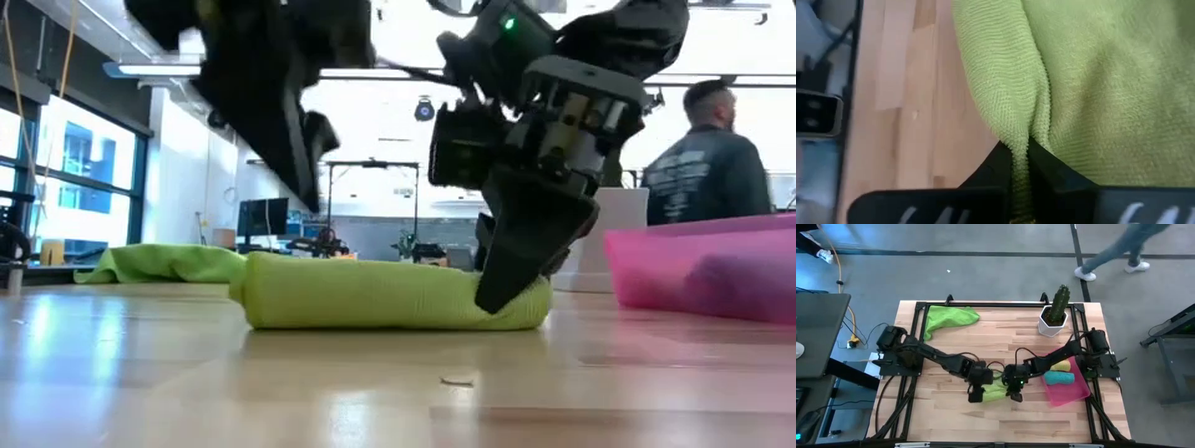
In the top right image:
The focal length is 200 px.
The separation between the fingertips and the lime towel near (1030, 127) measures 1.3 centimeters.
